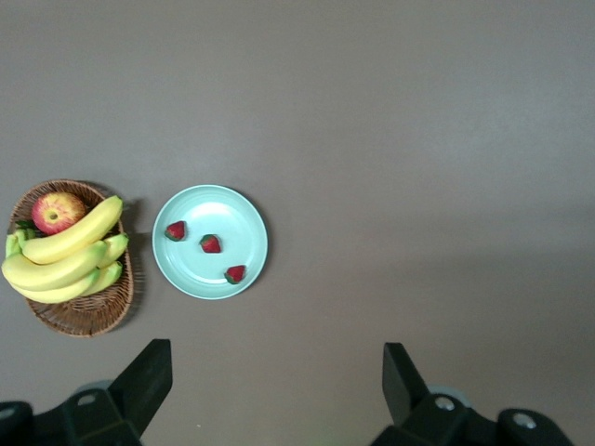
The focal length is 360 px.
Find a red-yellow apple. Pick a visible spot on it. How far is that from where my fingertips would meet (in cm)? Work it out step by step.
Where the fingertips would meet: pixel (277, 363), depth ≈ 16.4 cm
Red-yellow apple: pixel (57, 211), depth ≈ 57.2 cm
Forward = object depth - fingertip depth = 57.2 - 16.4 = 40.8 cm
Right of the fingertips ≈ -37.9 cm
Down from the fingertips ≈ -8.7 cm
Total distance = √(forward² + right² + down²) = √(40.8² + (-37.9)² + (-8.7)²) = 56.4 cm
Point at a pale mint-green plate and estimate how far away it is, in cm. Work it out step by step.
Location: (211, 209)
Opposite edges: (152, 242), (267, 242)
Span in the image = 267 - 152 = 115 px
Actual span ≈ 19.8 cm
Depth = focal length · actual span / span in the image = 360 · 19.8 / 115 = 62.0 cm
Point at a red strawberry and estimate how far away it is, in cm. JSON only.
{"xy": [209, 242], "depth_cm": 60.9}
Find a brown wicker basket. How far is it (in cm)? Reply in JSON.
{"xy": [94, 315], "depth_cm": 65.3}
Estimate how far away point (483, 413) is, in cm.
65.0
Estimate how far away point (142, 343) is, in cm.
66.9
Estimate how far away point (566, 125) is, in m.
0.593
